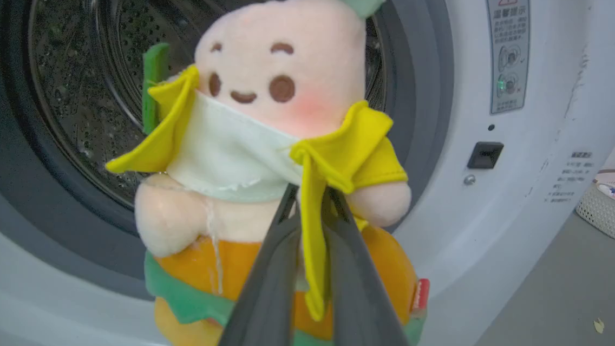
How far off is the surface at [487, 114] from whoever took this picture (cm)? approximately 17.6 centimetres
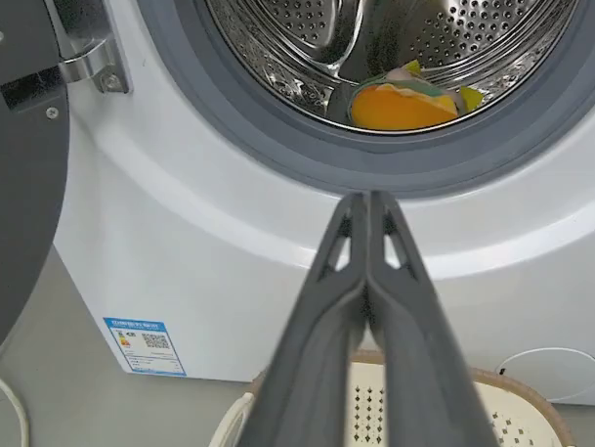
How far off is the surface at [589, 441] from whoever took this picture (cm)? approximately 53.2 centimetres
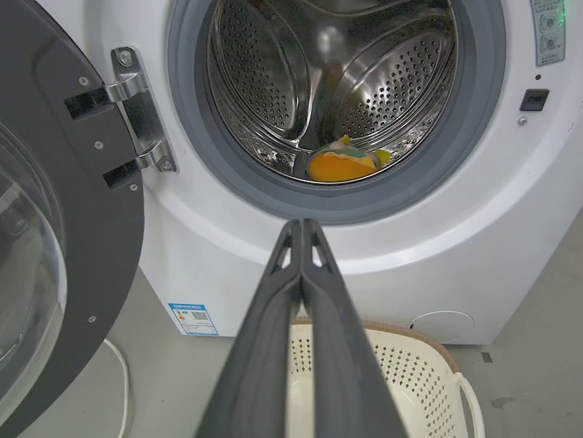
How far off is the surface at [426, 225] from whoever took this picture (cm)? approximately 39.2 centimetres
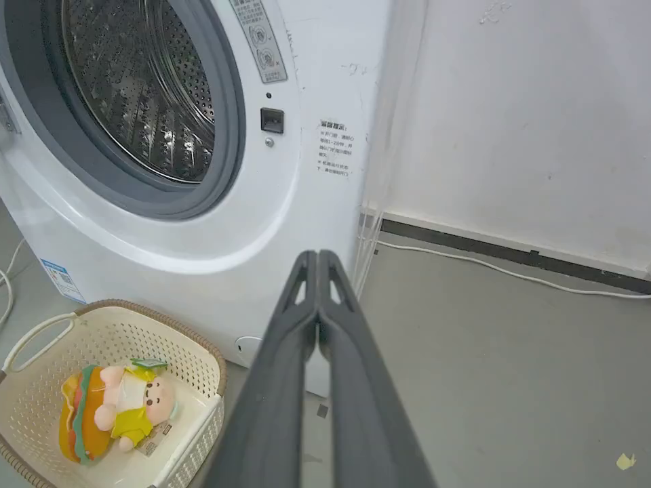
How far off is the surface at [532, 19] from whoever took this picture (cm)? approximately 60.0 centimetres
